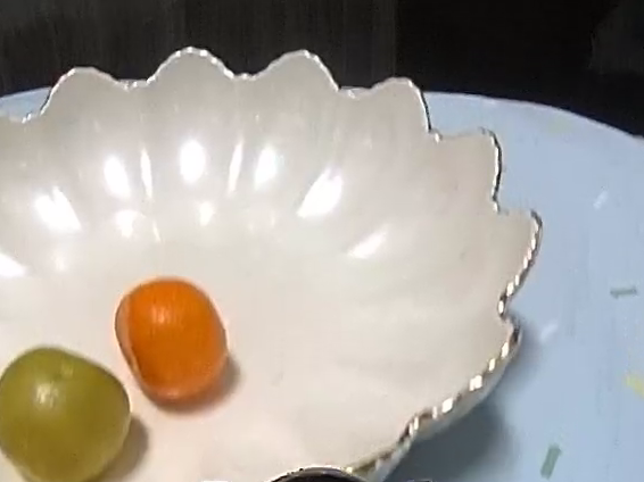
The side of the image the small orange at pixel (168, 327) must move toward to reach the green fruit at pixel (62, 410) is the left.
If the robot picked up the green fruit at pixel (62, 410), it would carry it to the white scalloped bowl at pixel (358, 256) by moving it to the right in the frame.
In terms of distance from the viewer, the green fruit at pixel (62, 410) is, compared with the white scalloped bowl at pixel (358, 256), closer.
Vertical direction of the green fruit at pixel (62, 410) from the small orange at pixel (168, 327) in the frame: down
